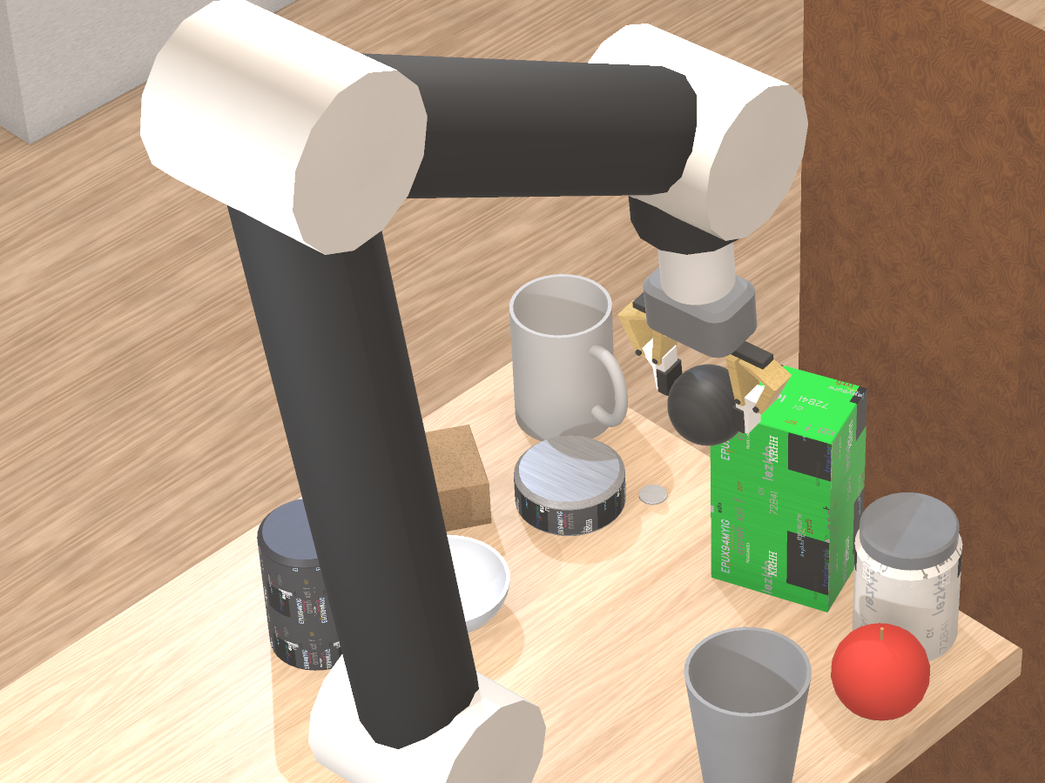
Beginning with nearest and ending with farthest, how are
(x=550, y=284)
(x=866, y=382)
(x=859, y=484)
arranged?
(x=859, y=484) → (x=550, y=284) → (x=866, y=382)

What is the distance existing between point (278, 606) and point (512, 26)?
2110mm

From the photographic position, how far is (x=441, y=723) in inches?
83.69

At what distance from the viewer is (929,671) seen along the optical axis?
7.698ft

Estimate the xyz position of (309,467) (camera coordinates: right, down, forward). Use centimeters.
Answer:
(-12.6, 4.5, 196.2)

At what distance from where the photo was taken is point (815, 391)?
239.0cm

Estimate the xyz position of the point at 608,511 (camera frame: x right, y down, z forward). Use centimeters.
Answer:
(6.5, 9.1, 252.0)

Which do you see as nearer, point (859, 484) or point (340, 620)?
point (340, 620)

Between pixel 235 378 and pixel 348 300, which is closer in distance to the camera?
pixel 348 300

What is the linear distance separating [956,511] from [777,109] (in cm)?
93.8

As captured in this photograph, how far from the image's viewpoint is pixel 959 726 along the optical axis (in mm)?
3118

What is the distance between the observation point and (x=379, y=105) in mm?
1776

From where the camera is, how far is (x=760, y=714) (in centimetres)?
221.7

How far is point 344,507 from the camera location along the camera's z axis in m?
1.98

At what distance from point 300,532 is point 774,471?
343mm

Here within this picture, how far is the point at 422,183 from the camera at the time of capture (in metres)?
1.88

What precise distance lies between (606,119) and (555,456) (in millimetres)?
594
